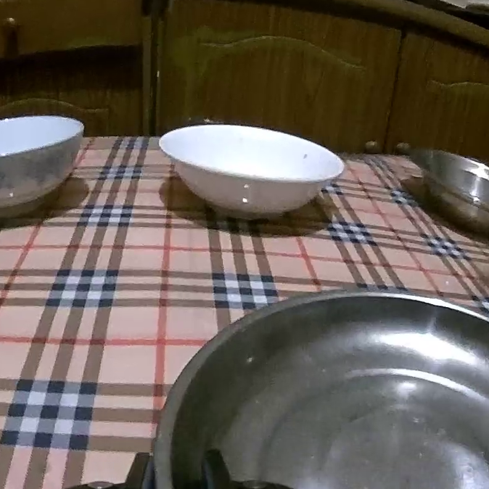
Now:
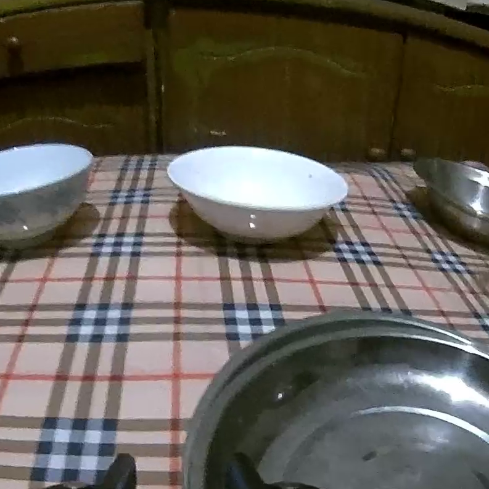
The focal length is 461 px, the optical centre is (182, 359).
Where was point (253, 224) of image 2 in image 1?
[245, 198]
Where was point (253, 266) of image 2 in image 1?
[244, 240]
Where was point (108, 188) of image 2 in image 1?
[98, 164]
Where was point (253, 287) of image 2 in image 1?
[244, 259]
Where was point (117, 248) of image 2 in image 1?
[104, 219]
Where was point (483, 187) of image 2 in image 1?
[479, 179]
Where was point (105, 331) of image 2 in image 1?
[88, 296]
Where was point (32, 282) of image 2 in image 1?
[15, 249]
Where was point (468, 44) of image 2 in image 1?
[467, 41]
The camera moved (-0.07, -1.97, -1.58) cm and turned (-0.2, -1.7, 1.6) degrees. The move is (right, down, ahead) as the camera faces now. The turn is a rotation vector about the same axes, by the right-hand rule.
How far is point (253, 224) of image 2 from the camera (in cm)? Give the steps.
In image 1: (245, 198)
Lens distortion: too large to triangulate
Estimated depth ≈ 33.3 cm
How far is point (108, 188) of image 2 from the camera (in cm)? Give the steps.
In image 1: (98, 164)
Lens distortion: too large to triangulate
Estimated depth ≈ 46.4 cm
